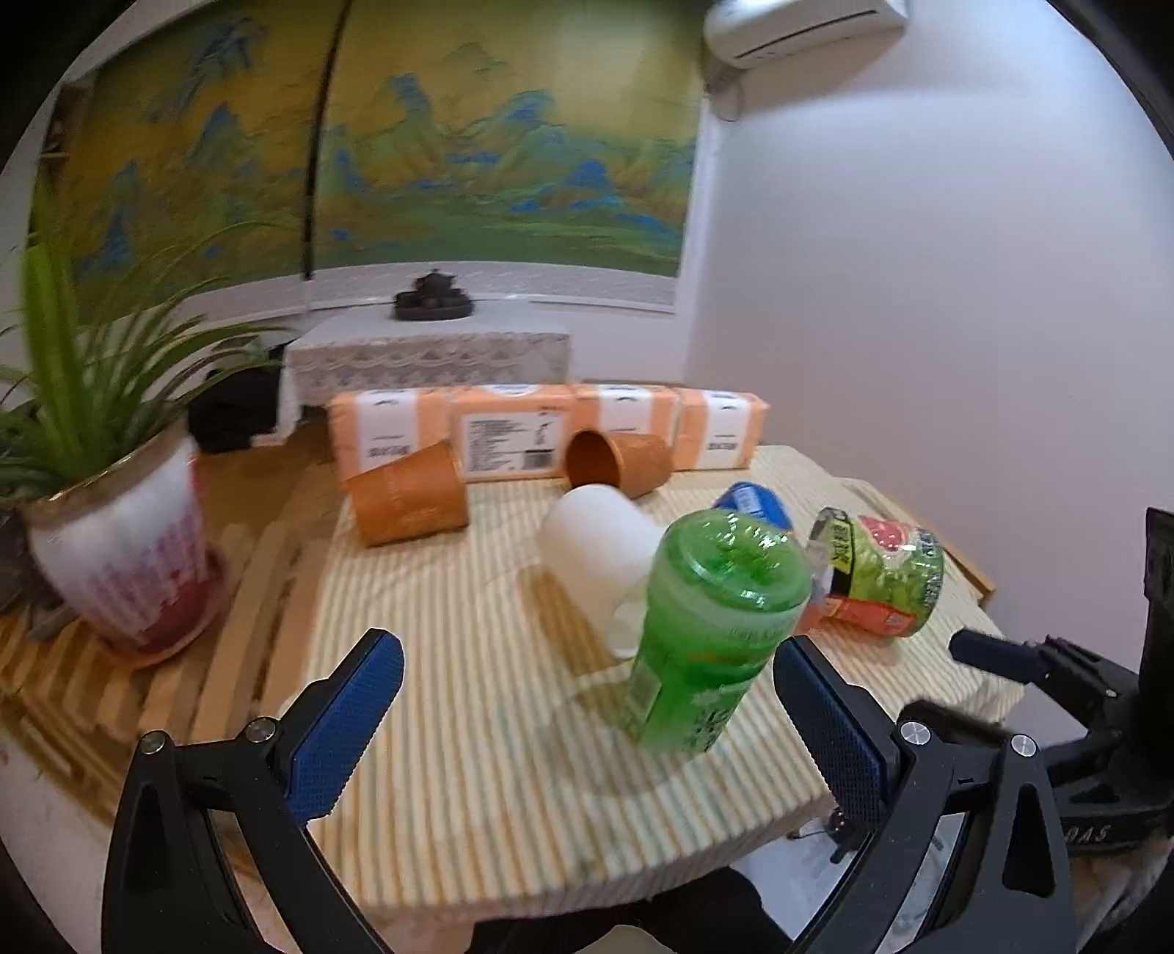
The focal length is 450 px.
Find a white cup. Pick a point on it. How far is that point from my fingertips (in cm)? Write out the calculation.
Where the fingertips would meet: pixel (588, 617), depth: about 13.1 cm
White cup: pixel (599, 540), depth: about 25.5 cm
Forward = object depth - fingertip depth = 25.5 - 13.1 = 12.4 cm
Right of the fingertips: about 0.6 cm
Down from the fingertips: about -1.2 cm
Distance = sqrt(forward^2 + right^2 + down^2) = sqrt(12.4^2 + 0.6^2 + (-1.2)^2) = 12.5 cm
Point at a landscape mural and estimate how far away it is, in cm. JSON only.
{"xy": [478, 162], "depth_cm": 126.8}
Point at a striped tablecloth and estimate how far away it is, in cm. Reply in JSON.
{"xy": [456, 734], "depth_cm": 20.2}
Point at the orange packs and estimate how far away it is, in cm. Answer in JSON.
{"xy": [544, 434], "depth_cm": 41.6}
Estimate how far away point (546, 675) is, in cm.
24.5
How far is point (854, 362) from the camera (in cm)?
104.4
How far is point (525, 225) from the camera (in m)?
1.45
